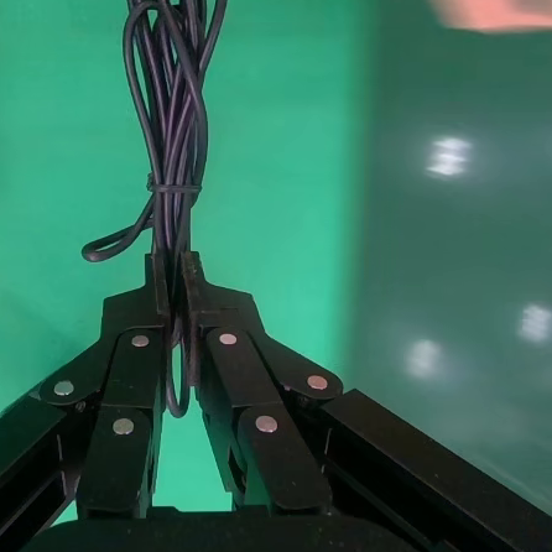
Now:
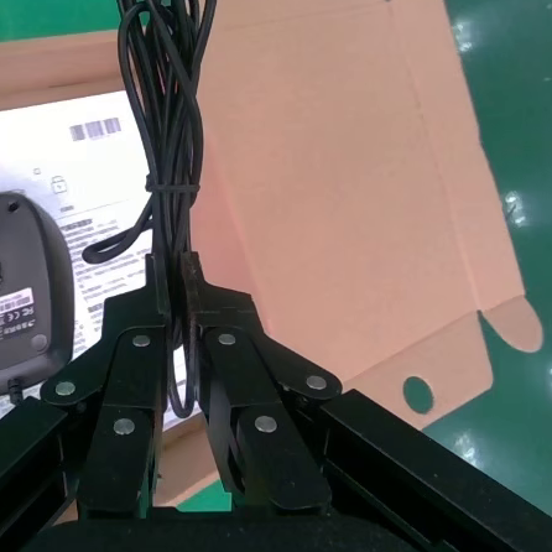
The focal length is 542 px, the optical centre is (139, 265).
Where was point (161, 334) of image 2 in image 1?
on the gripper
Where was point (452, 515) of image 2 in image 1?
on the gripper
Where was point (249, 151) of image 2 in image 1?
out of view
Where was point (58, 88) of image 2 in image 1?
out of view
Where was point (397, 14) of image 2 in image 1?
out of view
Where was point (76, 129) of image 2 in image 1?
out of view
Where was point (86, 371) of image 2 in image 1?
on the gripper
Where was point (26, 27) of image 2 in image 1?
out of view
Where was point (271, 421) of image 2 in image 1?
on the gripper
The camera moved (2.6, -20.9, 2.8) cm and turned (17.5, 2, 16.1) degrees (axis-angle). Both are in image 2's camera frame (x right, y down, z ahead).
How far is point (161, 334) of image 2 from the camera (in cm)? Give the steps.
Match in image 1: it moves with the camera, so can't triangulate
Depth by eye ≈ 11.9 cm
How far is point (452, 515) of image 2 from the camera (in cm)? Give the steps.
Match in image 1: it moves with the camera, so can't triangulate
Depth by eye ≈ 7.5 cm
